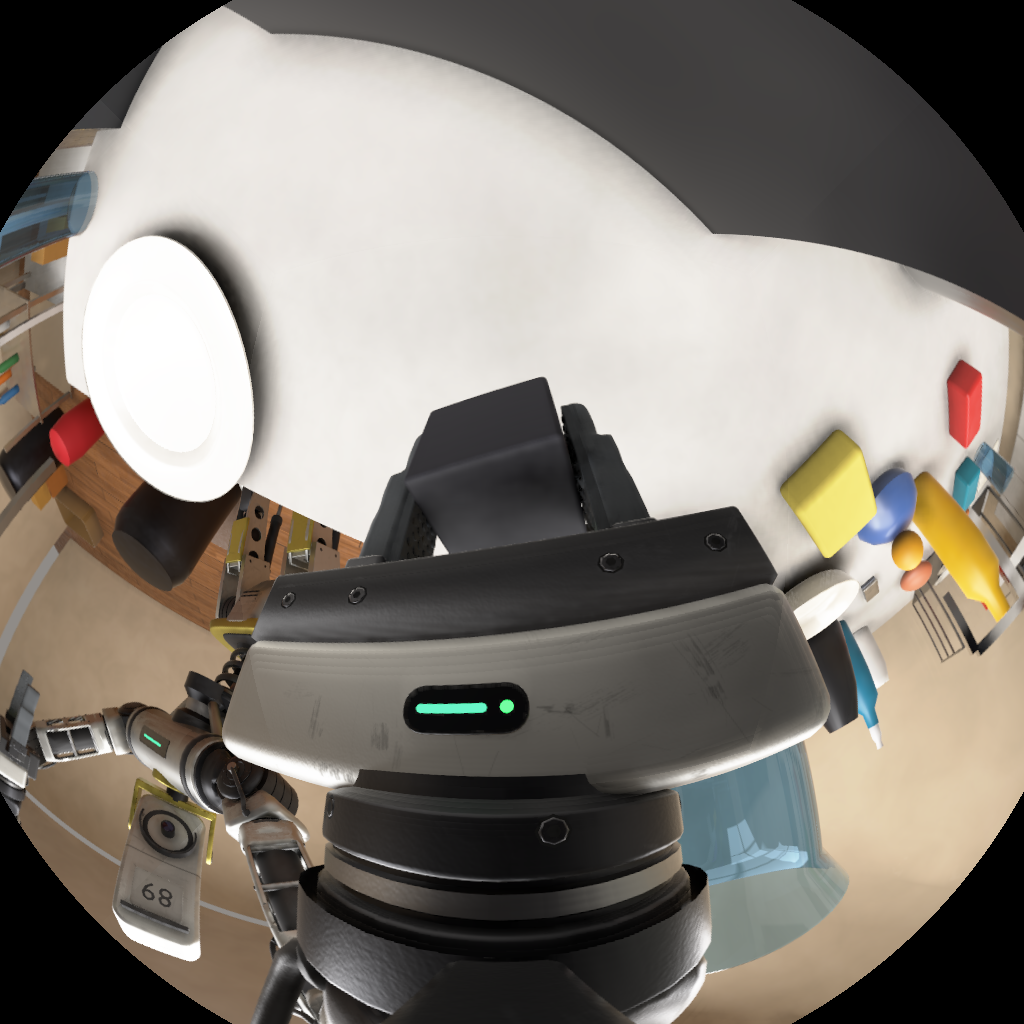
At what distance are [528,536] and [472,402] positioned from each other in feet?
0.18

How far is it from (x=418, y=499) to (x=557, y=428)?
48mm

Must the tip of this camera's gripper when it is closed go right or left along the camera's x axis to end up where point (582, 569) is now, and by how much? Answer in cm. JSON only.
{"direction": "right", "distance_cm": 1.6}

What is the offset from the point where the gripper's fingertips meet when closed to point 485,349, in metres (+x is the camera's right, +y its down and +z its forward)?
(-0.012, -0.064, 0.044)

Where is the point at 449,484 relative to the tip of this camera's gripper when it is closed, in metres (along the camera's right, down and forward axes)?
(-0.015, 0.024, -0.046)

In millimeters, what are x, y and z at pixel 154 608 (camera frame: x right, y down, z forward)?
(-3637, 982, 2146)

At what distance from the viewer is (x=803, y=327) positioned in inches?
6.59

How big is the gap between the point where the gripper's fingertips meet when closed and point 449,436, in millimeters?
40

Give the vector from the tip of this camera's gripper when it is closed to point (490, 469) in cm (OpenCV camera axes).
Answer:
(-0.2, 2.0, -4.9)

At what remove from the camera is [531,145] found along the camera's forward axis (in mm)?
111

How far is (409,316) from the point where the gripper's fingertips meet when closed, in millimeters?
102

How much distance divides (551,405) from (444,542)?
5.9cm

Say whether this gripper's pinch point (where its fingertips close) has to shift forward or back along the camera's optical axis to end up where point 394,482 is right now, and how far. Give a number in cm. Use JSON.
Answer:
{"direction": "back", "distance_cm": 2.9}

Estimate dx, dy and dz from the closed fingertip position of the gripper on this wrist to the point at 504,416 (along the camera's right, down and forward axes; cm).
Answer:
(0.2, 0.1, -3.7)

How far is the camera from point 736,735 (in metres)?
0.03

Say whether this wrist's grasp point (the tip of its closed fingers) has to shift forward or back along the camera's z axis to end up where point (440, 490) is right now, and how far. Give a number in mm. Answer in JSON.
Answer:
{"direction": "back", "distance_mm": 44}

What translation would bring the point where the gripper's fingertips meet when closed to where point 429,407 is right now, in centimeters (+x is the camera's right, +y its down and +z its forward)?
(-4.9, -3.5, 6.8)

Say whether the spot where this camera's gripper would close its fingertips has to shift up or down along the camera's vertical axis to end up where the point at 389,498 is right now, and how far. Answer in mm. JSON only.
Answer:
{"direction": "down", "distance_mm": 28}

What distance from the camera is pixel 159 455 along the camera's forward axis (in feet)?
0.68

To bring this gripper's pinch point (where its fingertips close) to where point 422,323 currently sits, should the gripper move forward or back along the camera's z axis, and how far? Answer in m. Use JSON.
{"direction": "forward", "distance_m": 0.031}
